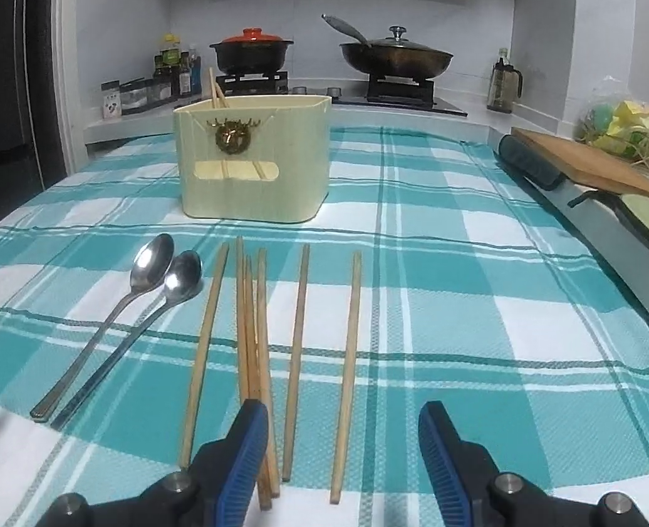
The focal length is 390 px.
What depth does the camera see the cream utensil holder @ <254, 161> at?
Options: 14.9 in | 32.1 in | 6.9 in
14.9 in
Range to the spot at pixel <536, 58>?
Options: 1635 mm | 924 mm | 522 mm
924 mm
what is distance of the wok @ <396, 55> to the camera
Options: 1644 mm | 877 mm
877 mm
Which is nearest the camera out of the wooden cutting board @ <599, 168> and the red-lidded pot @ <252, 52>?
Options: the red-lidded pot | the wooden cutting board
the wooden cutting board
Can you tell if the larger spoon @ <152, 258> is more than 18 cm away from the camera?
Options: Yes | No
Yes
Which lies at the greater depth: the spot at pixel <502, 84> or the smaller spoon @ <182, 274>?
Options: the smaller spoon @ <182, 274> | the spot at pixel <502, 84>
the spot at pixel <502, 84>
